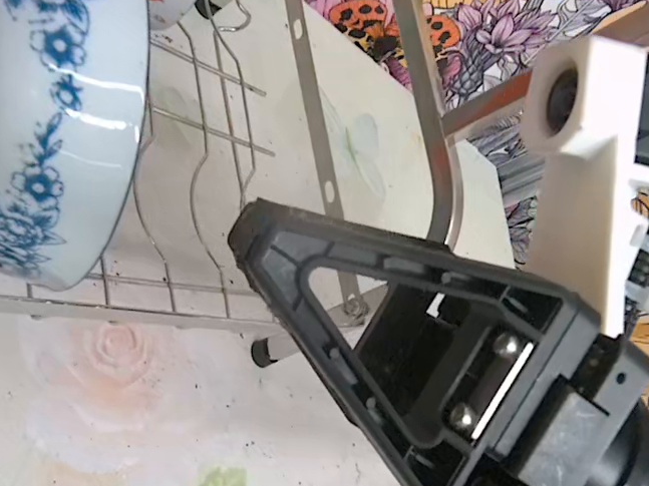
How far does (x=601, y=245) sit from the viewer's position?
201mm

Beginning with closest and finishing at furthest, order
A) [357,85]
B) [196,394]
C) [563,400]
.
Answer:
[563,400], [196,394], [357,85]

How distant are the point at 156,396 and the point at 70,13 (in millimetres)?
205

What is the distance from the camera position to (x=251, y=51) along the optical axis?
0.517m

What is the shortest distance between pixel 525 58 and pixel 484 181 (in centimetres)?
14.8

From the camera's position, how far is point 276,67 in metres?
0.538

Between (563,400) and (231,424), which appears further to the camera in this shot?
(231,424)

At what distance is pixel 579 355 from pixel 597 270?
0.035 meters

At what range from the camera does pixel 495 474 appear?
0.179 m

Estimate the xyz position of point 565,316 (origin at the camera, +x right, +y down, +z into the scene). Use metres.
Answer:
(0.063, 0.018, 0.172)

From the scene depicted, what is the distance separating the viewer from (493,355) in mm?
175

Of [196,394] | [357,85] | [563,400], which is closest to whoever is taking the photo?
[563,400]

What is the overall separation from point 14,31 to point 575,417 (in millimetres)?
169

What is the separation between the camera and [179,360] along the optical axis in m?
0.363

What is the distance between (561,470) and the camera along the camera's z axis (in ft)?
0.561

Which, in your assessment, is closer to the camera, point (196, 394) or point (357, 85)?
point (196, 394)

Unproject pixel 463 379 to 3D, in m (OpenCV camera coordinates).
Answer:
(0.037, 0.035, 0.176)

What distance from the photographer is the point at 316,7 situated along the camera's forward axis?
2.142 ft

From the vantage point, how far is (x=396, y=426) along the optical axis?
6.81 inches

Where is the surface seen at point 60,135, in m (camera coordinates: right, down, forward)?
(-0.068, -0.025, 0.185)

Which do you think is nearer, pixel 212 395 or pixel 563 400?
pixel 563 400

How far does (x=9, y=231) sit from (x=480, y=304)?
0.132 metres

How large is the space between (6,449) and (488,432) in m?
0.205
